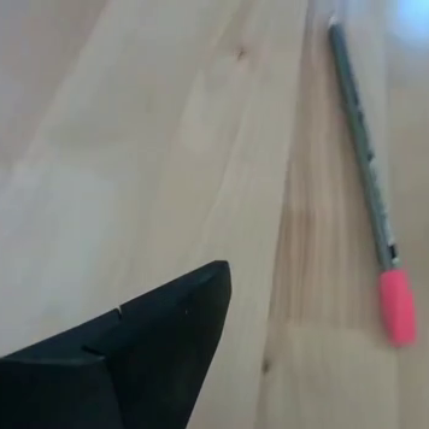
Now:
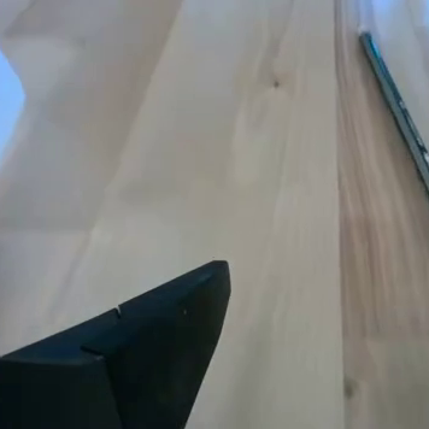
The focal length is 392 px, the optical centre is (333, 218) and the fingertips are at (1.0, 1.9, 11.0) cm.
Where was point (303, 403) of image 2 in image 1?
[222, 373]
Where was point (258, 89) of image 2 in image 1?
[219, 55]
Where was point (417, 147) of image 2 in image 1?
[365, 152]
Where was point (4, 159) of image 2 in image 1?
out of view
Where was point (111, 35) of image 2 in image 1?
out of view
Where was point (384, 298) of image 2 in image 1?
[312, 289]
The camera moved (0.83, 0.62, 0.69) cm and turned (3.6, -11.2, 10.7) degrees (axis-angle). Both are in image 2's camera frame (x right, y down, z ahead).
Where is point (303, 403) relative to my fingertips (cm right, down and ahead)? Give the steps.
Same point in image 1: (222, 373)
Lens distortion: small
Without the rotation = (222, 373) rotated by (-3.6, 11.2, -10.7) degrees = (332, 408)
Shift in x = 332 - 303 = 29 px
Pixels from centre = 332 - 333 = -1 px
Depth = (focal length * move right - pixels from centre * move ahead) / shift = (392 * 0.83 - (-1) * 0.69) / 29 = (325.36 - (-0.69)) / 29 = 326.05 / 29 = 11.2 cm
Right of the camera = (x - centre x) * depth / focal length = (303 - 333) * 11.2 / 392 = -0.9 cm
Down from the camera = (y - centre y) * depth / focal length = (403 - 218) * 11.2 / 392 = 5.3 cm
From the fingertips = (right, down, depth) - fingertips = (-0.9, 5.3, 11.2) - (1.0, 1.9, 11.0) = (-1.9, 3.4, 0.2) cm
If I closed now, would that point be between the fingertips? no
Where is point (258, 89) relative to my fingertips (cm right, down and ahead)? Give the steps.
Same point in image 1: (219, 55)
Lens distortion: small
Without the rotation = (219, 55) rotated by (-3.6, 11.2, -10.7) degrees = (276, 105)
Shift in x = 276 - 258 = 18 px
Pixels from centre = 276 - 333 = -57 px
Depth = (focal length * move right - pixels from centre * move ahead) / shift = (392 * 0.83 - (-57) * 0.69) / 18 = (325.36 - (-39.33)) / 18 = 364.69 / 18 = 20.3 cm
Right of the camera = (x - centre x) * depth / focal length = (258 - 333) * 20.3 / 392 = -3.9 cm
Down from the camera = (y - centre y) * depth / focal length = (89 - 218) * 20.3 / 392 = -6.7 cm
From the fingertips = (right, down, depth) - fingertips = (-3.9, -6.7, 20.3) - (1.0, 1.9, 11.0) = (-4.9, -8.6, 9.3) cm
If I closed now, would that point be between the fingertips? no
